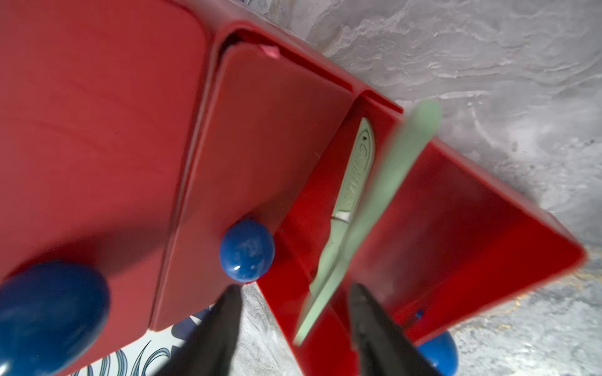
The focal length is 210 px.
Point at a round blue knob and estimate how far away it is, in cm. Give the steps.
Location: (247, 242)
Endpoints: (229, 228), (263, 274)
Span in the image = sqrt((263 - 229)^2 + (274 - 228)^2) = 57 px
Physical span ≈ 2.8 cm
Depth = focal length * physical span / span in the image = 210 * 2.8 / 57 = 10.3 cm
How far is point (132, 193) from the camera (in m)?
0.069
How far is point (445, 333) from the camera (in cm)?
12.2
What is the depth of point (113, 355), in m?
0.351
